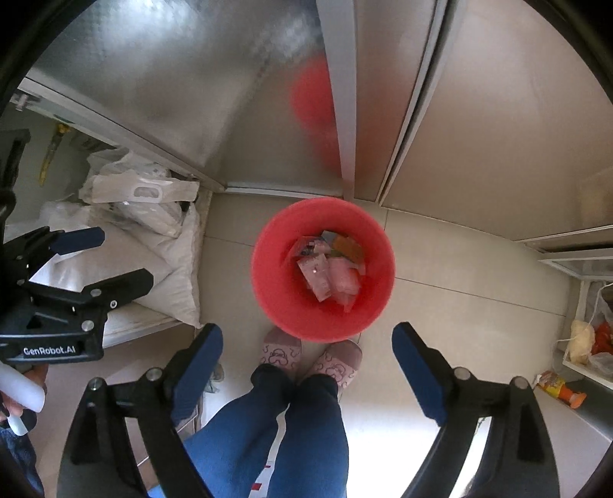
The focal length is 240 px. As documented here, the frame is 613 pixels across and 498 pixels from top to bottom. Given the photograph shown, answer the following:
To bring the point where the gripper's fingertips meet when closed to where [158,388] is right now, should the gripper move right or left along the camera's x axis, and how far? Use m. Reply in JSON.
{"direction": "left", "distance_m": 0.051}

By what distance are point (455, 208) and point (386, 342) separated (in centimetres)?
31.5

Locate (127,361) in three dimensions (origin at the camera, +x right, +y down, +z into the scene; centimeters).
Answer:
(-35.6, 19.8, 31.8)

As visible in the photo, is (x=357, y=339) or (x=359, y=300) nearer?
(x=359, y=300)

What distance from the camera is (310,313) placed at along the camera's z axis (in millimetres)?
413

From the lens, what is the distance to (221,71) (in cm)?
12.4

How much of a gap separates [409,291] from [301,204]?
1.027ft

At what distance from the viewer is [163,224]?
1.335 ft

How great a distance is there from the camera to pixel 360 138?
20.8 centimetres

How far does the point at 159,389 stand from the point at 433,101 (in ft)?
0.708

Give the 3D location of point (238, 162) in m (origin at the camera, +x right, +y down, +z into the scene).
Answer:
(-0.114, -0.154, 0.337)

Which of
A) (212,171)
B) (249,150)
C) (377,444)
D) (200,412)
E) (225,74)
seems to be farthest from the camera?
(200,412)

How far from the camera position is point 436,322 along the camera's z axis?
45.5cm

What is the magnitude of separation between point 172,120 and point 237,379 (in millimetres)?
588

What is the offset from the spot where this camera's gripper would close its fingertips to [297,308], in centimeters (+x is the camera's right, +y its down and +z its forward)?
(-2.2, 5.0, 27.9)

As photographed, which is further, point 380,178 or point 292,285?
point 292,285

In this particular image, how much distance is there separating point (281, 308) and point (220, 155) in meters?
0.254

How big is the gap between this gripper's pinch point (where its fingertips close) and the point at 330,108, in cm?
17.0

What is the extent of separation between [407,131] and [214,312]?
0.560 m

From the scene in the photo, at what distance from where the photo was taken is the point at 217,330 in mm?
93

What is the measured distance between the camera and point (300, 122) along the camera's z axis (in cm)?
19.9

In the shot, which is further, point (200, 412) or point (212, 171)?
point (200, 412)

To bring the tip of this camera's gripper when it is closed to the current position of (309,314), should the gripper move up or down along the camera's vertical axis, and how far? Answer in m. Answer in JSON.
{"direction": "down", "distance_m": 0.060}

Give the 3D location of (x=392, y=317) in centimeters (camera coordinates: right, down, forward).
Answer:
(17.8, 12.5, 47.0)

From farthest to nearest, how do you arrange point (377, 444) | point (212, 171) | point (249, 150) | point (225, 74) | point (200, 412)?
point (200, 412) → point (377, 444) → point (212, 171) → point (249, 150) → point (225, 74)

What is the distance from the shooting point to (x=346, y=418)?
487 mm

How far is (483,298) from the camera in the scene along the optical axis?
1.431ft
